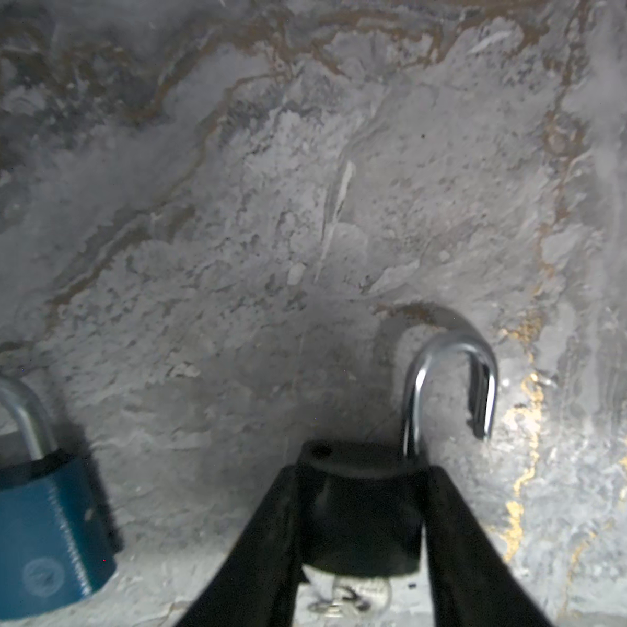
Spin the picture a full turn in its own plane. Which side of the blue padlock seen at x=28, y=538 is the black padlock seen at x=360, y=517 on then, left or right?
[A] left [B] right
[B] right
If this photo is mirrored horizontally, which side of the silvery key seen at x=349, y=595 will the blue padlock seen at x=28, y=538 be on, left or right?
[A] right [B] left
[A] right
